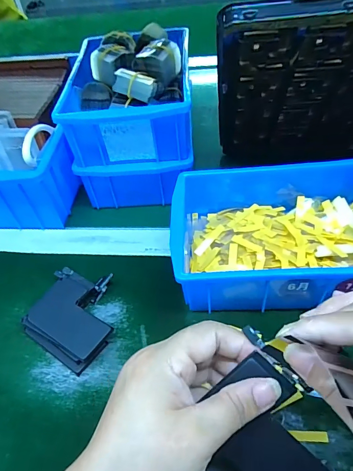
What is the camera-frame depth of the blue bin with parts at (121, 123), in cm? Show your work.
Opposite edges: (99, 36), (99, 166)
Physical size across the view ≈ 14.5 cm
Apparent size = 166 - 36 = 130 px
Focal length ≈ 350 px
Depth = focal length × physical size / apparent size = 350 × 14.5 / 130 = 39.0 cm
